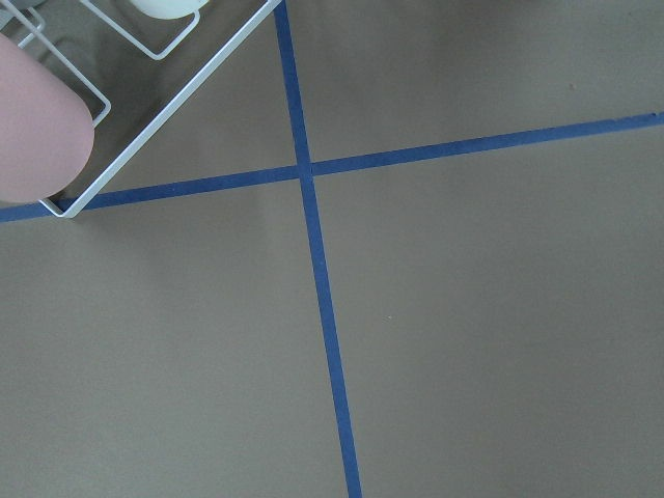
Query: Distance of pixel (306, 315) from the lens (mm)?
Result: 351 mm
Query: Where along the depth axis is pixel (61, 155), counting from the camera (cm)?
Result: 26.7 cm
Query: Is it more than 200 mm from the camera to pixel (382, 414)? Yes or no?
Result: yes
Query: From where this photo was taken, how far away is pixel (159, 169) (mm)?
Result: 345 mm
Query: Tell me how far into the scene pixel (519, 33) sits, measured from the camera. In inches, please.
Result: 13.9 in
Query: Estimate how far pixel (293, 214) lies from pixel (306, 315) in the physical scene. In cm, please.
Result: 7.5 cm
